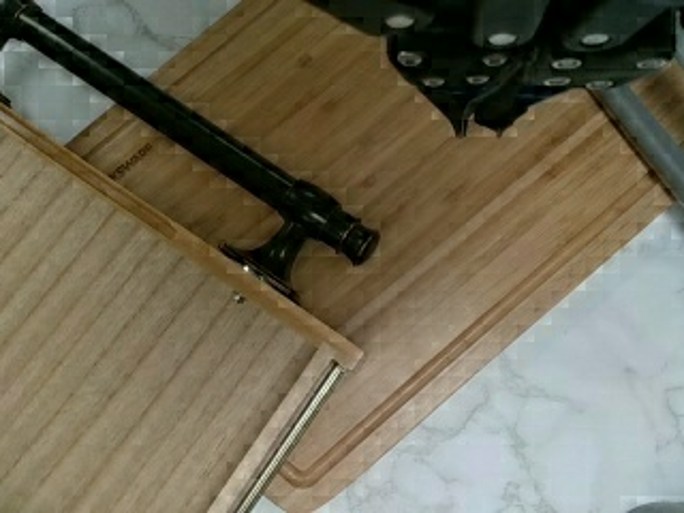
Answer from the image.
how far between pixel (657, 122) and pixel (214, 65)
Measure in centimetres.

29.4 cm

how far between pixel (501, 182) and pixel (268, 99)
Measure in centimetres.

16.8 cm

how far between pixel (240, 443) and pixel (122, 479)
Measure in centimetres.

7.5 cm

